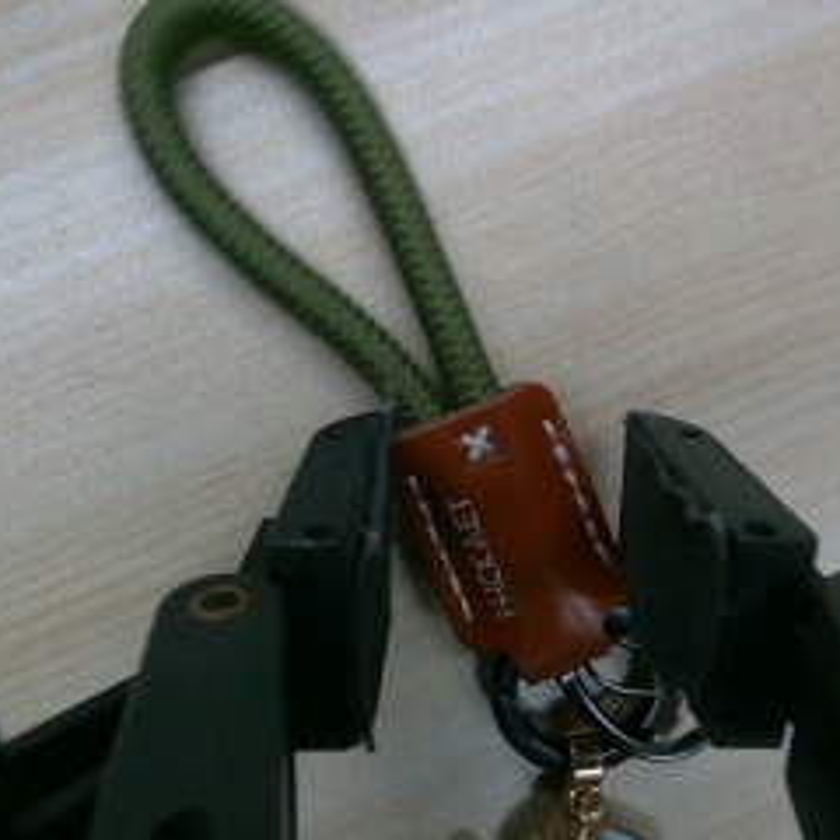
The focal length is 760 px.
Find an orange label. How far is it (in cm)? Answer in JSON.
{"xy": [502, 509], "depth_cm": 9.1}
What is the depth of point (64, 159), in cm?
10.3
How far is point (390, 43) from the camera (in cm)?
10.6
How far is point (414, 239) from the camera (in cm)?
10.7
